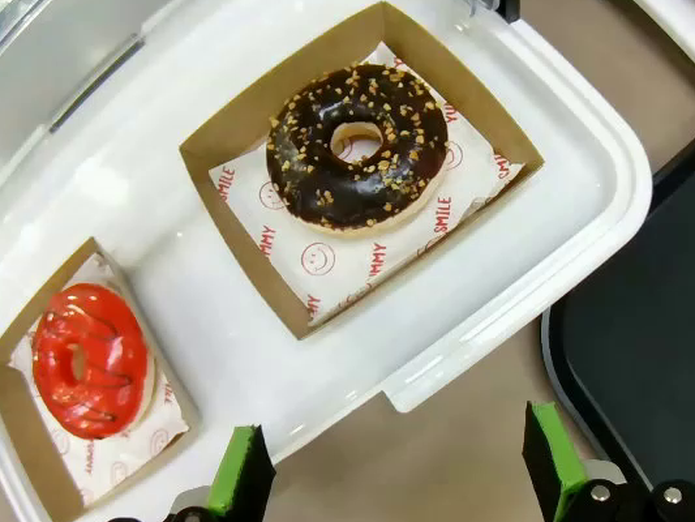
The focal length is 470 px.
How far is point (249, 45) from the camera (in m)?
0.28
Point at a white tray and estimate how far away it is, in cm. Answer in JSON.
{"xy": [106, 178], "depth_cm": 28.7}
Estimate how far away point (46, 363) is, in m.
0.24
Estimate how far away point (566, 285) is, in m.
0.21
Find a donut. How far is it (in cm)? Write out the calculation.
Position in the image: (381, 102)
Edges: (282, 198), (434, 102)
Apparent size = √((434 - 282)² + (198 - 102)²) = 180 px
Actual size ≈ 8.9 cm
Depth = focal length × actual size / apparent size = 470 × 8.9 / 180 = 23.2 cm
